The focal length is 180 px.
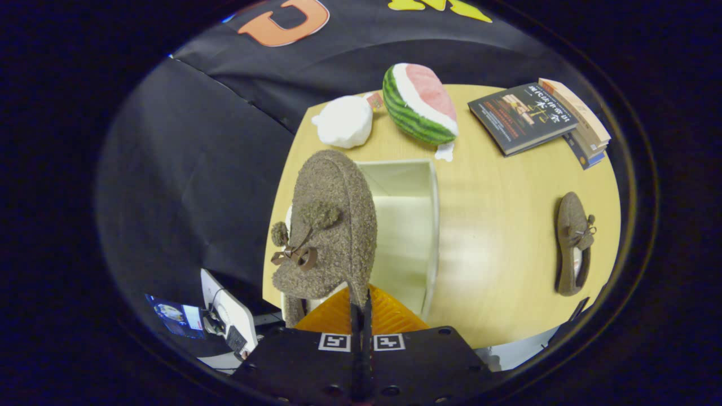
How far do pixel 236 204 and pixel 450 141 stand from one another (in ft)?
3.002

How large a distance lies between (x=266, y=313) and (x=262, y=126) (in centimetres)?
122.1

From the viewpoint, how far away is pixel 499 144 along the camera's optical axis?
279 mm

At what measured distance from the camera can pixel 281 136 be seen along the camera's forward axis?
836 millimetres

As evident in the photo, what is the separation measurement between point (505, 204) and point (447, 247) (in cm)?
15.6

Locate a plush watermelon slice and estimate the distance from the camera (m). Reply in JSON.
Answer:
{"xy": [420, 104], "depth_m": 0.274}

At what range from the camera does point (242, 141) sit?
0.660 m

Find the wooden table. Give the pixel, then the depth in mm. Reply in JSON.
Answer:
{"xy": [497, 225], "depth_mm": 274}

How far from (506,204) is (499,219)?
3.9cm

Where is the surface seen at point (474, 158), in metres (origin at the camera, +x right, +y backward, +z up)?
(0.233, -0.329, 0.120)

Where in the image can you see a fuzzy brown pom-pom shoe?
(329,225)

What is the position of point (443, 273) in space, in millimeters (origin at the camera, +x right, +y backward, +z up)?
(141, -289, -140)

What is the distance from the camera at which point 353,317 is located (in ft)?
0.279

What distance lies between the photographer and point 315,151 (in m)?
0.505

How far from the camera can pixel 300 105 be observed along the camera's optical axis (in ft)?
2.182

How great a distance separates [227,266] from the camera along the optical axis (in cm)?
69.8

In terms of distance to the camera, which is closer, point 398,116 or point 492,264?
point 492,264

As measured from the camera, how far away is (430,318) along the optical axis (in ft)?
0.864

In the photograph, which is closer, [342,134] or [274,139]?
[342,134]

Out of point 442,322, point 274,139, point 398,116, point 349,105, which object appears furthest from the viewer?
point 274,139
